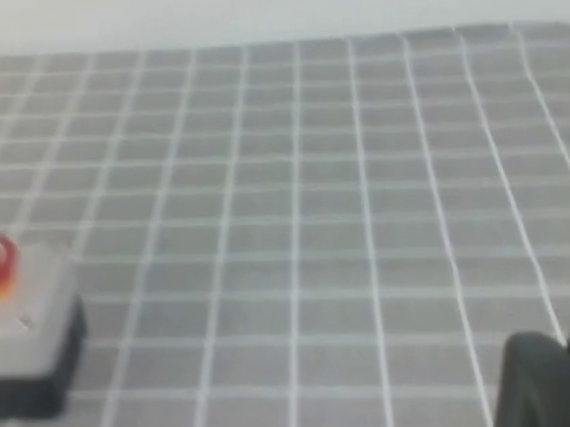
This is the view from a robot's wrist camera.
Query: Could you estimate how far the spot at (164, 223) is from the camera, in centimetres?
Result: 55 centimetres
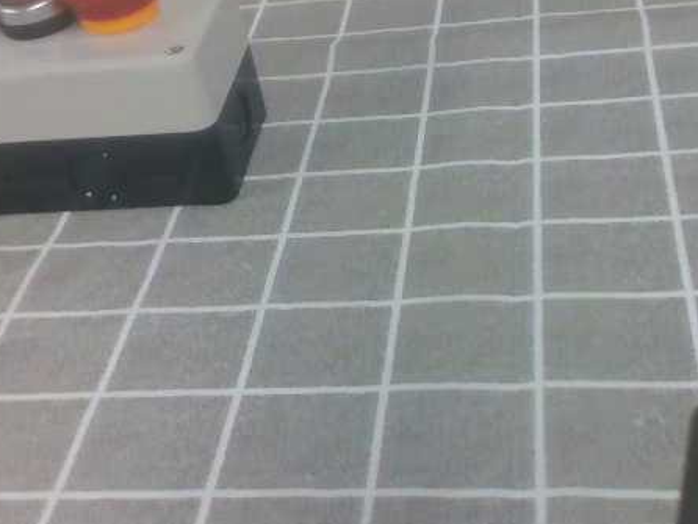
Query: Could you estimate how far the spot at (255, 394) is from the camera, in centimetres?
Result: 30 centimetres
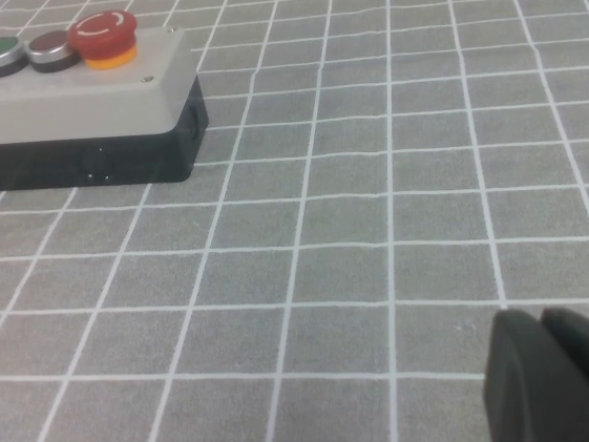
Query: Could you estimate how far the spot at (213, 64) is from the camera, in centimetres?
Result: 48 centimetres
